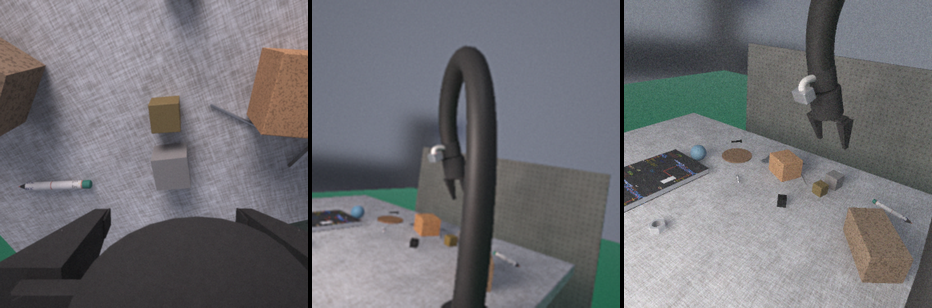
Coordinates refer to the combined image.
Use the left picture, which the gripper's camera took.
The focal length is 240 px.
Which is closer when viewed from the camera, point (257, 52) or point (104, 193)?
point (257, 52)

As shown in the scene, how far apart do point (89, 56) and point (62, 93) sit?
0.048m

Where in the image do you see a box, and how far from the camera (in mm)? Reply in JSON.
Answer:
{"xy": [280, 93], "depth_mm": 169}

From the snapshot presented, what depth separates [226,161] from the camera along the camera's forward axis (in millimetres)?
255

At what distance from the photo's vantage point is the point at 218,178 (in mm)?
266

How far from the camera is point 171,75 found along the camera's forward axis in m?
0.221

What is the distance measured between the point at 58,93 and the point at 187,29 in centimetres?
13.7

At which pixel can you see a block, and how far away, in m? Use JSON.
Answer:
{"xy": [165, 114], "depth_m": 0.211}

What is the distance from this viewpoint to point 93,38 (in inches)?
8.43

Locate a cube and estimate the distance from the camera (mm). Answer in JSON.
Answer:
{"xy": [171, 166], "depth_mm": 226}

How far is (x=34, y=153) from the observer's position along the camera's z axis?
27.8 cm

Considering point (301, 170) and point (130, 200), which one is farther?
point (130, 200)

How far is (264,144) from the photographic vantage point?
24.1cm

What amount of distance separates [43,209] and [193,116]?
0.229m

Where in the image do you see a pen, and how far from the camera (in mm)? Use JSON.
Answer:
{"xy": [57, 184], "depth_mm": 284}

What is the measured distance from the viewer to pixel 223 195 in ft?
0.903

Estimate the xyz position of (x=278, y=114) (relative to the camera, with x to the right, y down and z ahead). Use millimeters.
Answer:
(92, -29, 176)

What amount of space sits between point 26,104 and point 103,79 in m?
0.081

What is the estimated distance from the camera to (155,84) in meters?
0.227

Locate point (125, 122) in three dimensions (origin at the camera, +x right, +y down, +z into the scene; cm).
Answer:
(-2.9, -3.3, 24.7)
